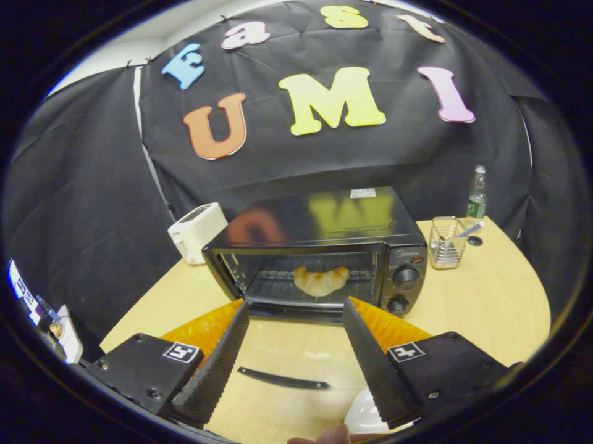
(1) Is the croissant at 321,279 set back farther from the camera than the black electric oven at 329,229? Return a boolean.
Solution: true
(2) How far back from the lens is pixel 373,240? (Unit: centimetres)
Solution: 21.8 cm
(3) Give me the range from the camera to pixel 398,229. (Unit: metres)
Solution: 0.233 m
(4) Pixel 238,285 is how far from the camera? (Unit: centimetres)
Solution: 31.3 cm
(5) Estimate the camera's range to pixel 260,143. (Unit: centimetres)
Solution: 70.3 cm
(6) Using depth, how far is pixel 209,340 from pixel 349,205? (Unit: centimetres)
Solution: 30.8 cm
